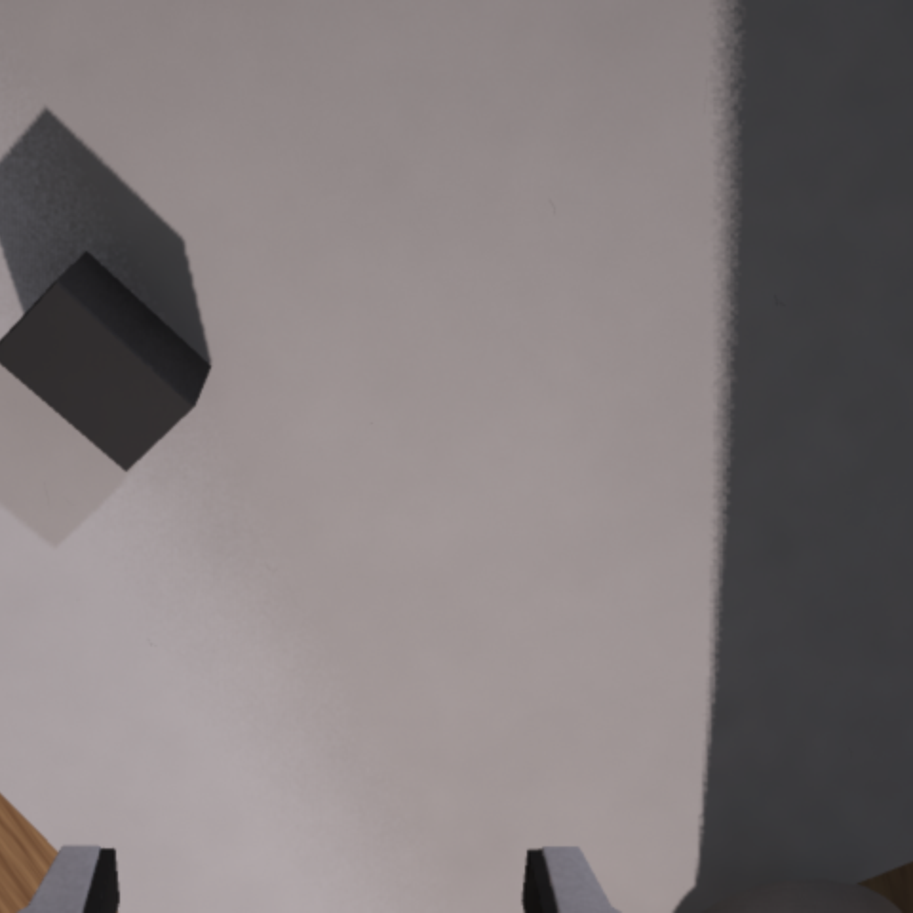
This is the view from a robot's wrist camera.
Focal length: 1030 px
Check whether the block sits less than 10 cm away from the jaw tips. Yes or no? -> No.
What translation, sideways and vertical only, points the jaws at point (x=759, y=879)? -> Adjust 14.5 cm right and 15.4 cm down.
What's the lateral misalignment of point (x=584, y=10) relative to the jaws? -> Maybe 6.0 cm right.
Based on this wrist cam shot, is point (x=177, y=446) left of where the TCP is now? Yes or no? -> Yes.
